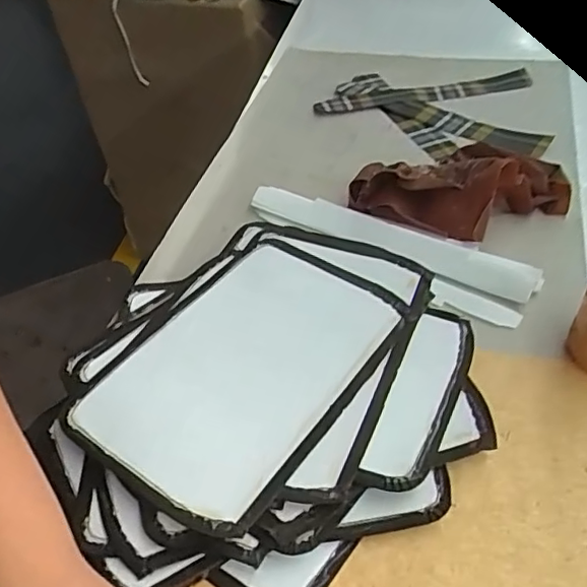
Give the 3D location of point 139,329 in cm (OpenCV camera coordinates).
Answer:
(-11.4, 2.7, 45.9)

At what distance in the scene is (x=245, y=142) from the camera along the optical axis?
27.32 inches

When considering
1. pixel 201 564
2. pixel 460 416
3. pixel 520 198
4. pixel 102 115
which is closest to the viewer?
pixel 201 564

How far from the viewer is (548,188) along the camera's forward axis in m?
0.551

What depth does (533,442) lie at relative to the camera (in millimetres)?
396

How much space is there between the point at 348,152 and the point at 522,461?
37.1 cm

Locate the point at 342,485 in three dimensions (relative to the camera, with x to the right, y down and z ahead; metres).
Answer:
(0.029, 0.112, 0.360)

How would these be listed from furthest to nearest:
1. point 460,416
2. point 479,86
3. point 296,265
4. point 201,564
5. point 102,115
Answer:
point 102,115, point 479,86, point 296,265, point 460,416, point 201,564

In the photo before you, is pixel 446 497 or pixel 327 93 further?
pixel 327 93

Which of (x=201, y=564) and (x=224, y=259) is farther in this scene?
(x=224, y=259)

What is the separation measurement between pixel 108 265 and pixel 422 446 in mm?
675

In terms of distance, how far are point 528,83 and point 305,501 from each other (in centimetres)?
56.5

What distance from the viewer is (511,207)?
0.552 meters

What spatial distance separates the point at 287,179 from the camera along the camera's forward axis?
65.1 cm

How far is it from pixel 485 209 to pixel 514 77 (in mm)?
282

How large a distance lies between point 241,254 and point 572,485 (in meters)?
0.292

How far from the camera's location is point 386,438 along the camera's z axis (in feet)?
1.242

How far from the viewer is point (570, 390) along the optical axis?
0.420m

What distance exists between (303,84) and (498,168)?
0.345 meters

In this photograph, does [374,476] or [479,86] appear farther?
[479,86]

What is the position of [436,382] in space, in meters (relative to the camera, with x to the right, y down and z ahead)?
(0.094, 0.058, 0.408)

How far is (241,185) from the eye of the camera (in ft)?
2.220

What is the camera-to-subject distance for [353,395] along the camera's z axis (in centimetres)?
40.3
